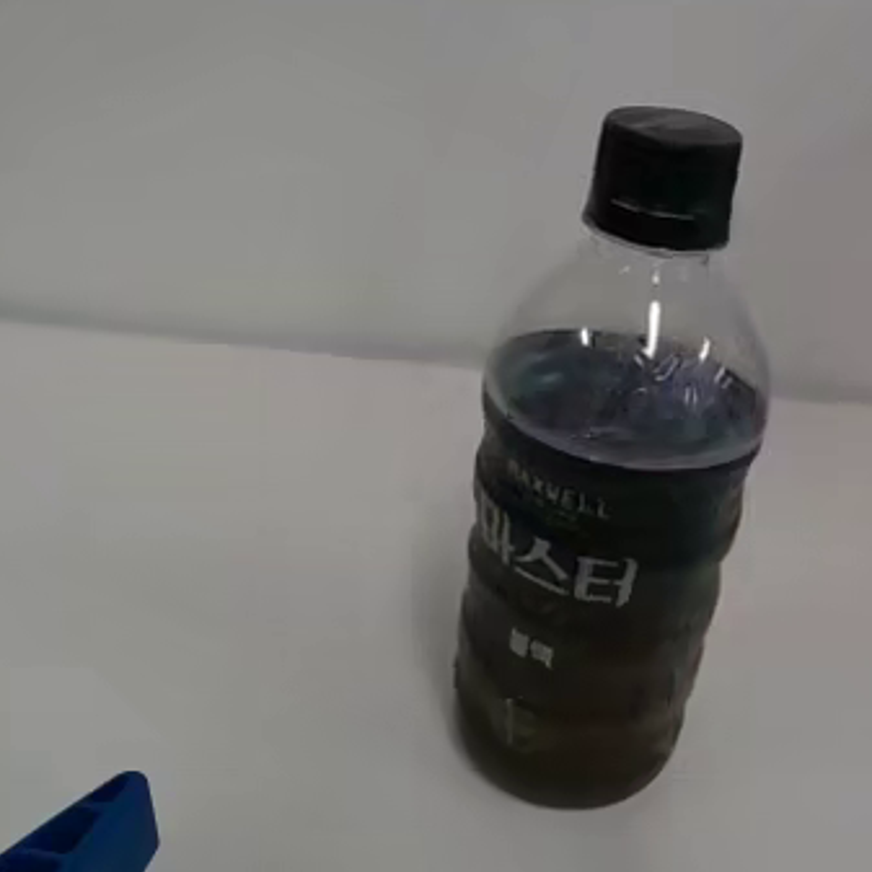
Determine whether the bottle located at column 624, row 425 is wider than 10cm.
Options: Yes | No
No

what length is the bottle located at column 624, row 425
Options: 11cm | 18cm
18cm

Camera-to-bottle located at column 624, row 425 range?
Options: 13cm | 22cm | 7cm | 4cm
22cm

